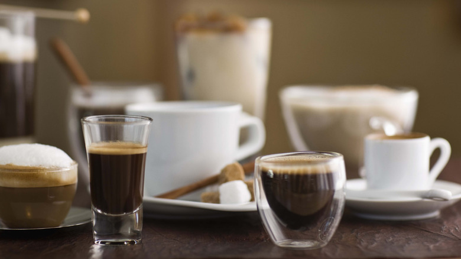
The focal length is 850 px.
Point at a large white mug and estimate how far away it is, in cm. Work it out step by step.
Location: (195, 140)
Endpoints: (148, 153), (262, 123)
Apparent size = sqrt((262 - 148)**2 + (153 - 123)**2) = 118 px
Physical size ~ 10.2 cm
Distance = focal length * physical size / apparent size = 850 * 10.2 / 118 = 73.5 cm
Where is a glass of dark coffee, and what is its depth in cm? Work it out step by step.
Location: (117, 175)
Endpoints: (116, 115), (117, 244)
Apparent size = sqrt((117 - 116)**2 + (244 - 115)**2) = 129 px
Physical size ~ 9.4 cm
Distance = focal length * physical size / apparent size = 850 * 9.4 / 129 = 61.9 cm
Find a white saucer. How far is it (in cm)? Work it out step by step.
Location: (191, 208)
Endpoints: (143, 208), (256, 209)
Apparent size = sqrt((256 - 143)**2 + (209 - 208)**2) = 113 px
Physical size ~ 8.9 cm
Distance = focal length * physical size / apparent size = 850 * 8.9 / 113 = 66.9 cm
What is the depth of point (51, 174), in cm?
64.4
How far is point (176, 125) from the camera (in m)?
0.721
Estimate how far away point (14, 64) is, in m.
0.915
